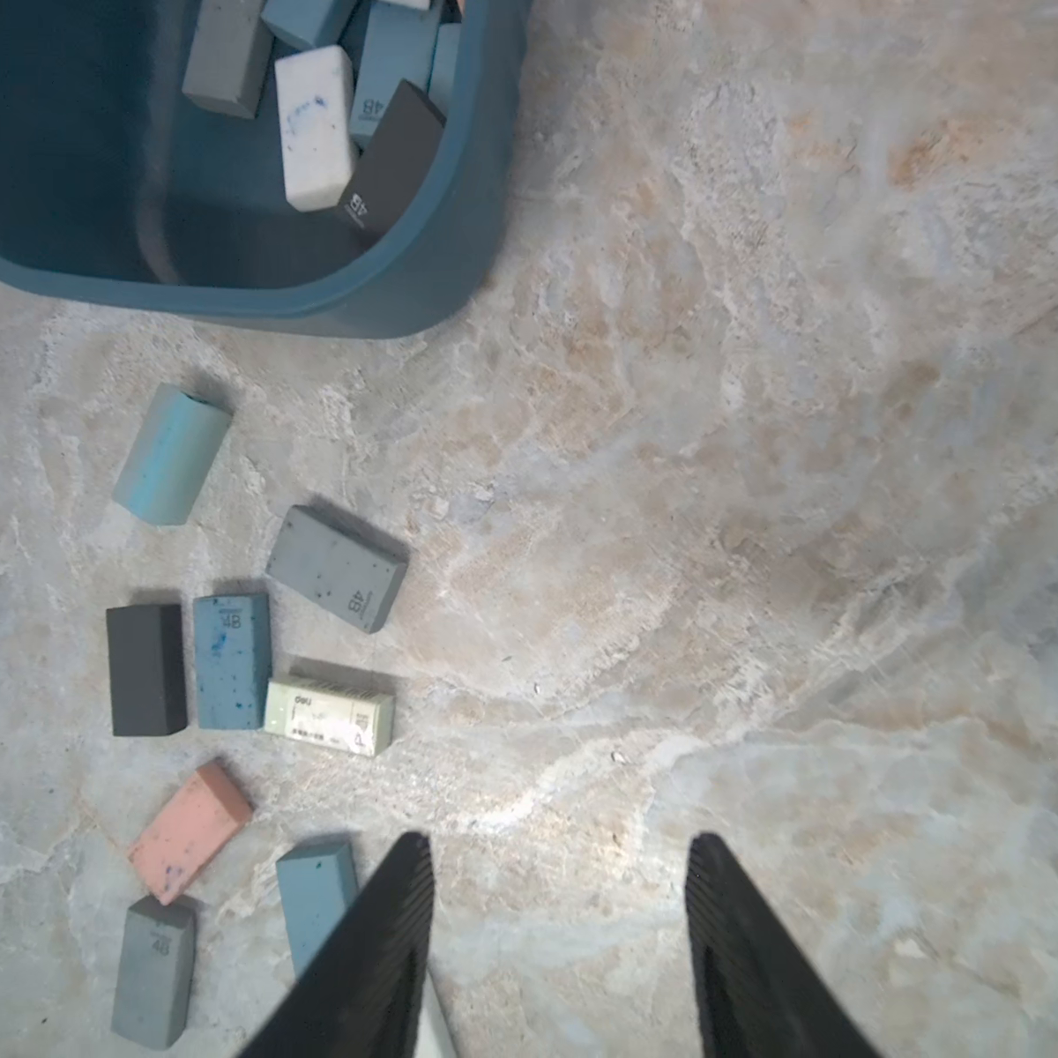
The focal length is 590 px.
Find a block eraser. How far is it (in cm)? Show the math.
Location: (182, 431)
Endpoints: (143, 520), (196, 399)
Size in the image = √((196 − 143)² + (520 − 399)²) = 132 px
Physical size ≈ 4.5 cm
Depth = focal length × physical size ÷ size in the image = 590 × 4.5 ÷ 132 = 20.1 cm
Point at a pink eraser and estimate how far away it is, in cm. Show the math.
Location: (205, 813)
Endpoints: (143, 880), (233, 783)
Size in the image = √((233 − 143)² + (880 − 783)²) = 132 px
Physical size ≈ 4.7 cm
Depth = focal length × physical size ÷ size in the image = 590 × 4.7 ÷ 132 = 21.0 cm
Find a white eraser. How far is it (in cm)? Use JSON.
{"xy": [311, 75], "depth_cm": 19.7}
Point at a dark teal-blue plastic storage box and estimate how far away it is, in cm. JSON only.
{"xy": [111, 196], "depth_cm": 20.9}
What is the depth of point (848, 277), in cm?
18.0
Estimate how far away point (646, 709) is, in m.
0.192
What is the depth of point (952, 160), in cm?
17.5
